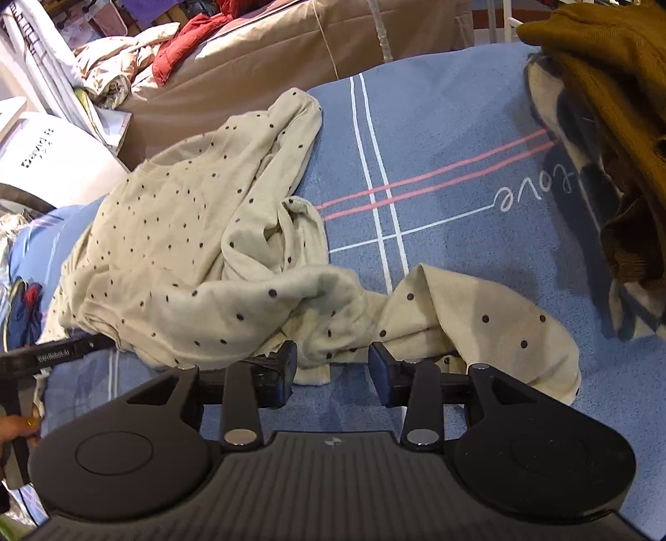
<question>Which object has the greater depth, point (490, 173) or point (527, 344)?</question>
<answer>Point (490, 173).</answer>
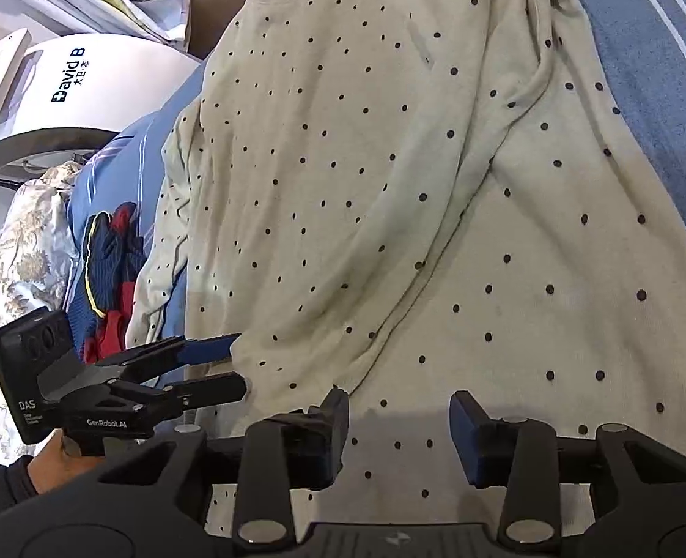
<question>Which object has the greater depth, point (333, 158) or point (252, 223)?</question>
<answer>Point (252, 223).</answer>
